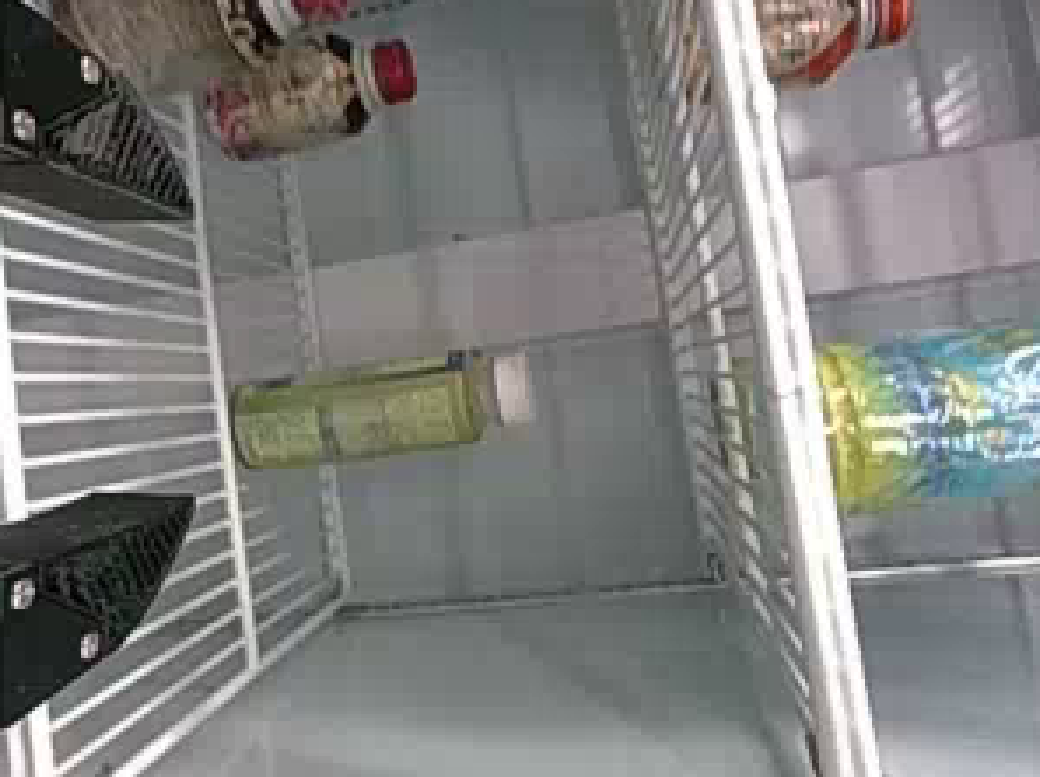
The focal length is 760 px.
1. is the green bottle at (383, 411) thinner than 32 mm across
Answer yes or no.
no
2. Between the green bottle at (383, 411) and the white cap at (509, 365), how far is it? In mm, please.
75 mm
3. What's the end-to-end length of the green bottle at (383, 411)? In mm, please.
170 mm
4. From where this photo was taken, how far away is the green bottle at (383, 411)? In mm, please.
429 mm
